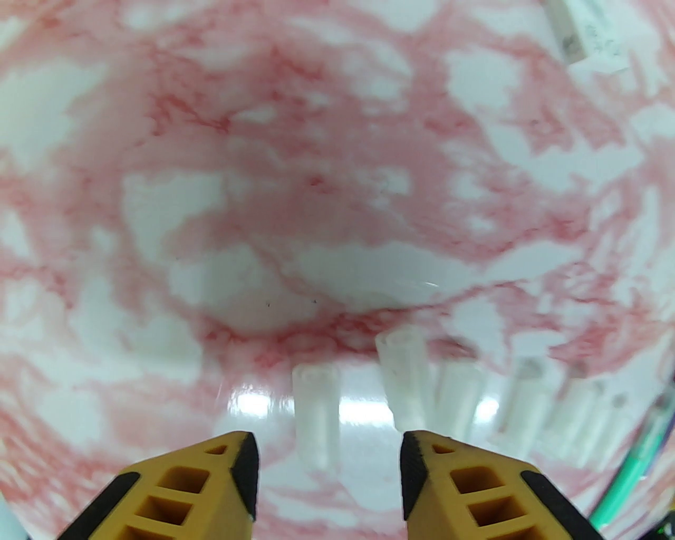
proximity winner the spot at [236, 486] vs the spot at [249, 263]	spot at [236, 486]
distance from camera to the spot at [334, 25] (m)	0.093
the spot at [78, 254] ↔ the spot at [249, 263] distance (m)	0.066
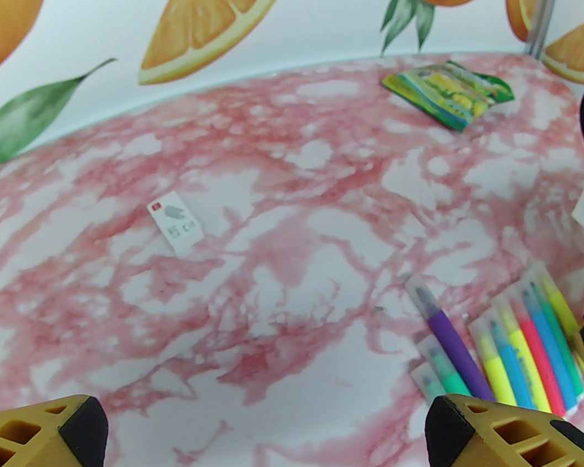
distance from camera to the spot at [83, 249] (m)	0.309
the spot at [284, 203] ↔ the spot at [183, 229] distance (m)	0.093
